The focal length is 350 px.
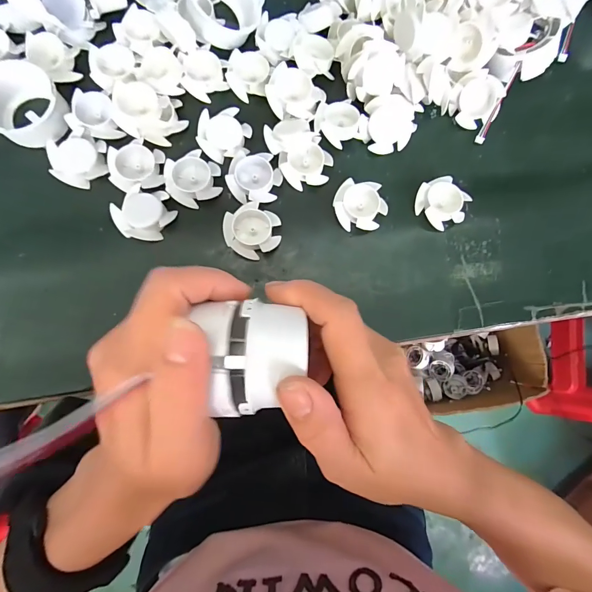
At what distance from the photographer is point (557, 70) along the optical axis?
0.965ft

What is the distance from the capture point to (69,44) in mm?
286

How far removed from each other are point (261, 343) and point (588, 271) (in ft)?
0.931

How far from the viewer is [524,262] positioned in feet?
0.883

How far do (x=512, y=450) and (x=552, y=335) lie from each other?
353 mm

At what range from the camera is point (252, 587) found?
0.233 meters

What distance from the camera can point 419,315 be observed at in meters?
0.265

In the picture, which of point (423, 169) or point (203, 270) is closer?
point (203, 270)

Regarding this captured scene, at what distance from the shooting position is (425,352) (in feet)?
2.605

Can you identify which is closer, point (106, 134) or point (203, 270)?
point (203, 270)

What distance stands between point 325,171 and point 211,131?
3.59 inches

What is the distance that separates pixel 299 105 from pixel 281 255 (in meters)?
0.114

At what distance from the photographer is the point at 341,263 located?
0.273 meters

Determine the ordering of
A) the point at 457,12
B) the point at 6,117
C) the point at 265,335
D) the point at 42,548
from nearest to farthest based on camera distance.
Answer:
1. the point at 265,335
2. the point at 42,548
3. the point at 457,12
4. the point at 6,117

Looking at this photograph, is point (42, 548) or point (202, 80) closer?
point (42, 548)

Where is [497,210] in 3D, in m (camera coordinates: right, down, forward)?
(0.167, -0.070, 0.274)

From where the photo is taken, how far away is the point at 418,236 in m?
0.273

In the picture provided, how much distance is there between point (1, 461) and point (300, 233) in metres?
0.211

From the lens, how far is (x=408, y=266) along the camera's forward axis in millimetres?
270

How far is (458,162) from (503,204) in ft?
0.171

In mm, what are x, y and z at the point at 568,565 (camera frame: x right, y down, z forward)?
(180, 177, 214)

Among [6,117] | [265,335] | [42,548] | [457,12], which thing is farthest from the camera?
[6,117]

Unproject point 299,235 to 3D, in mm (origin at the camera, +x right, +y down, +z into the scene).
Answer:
(5, -47, 275)
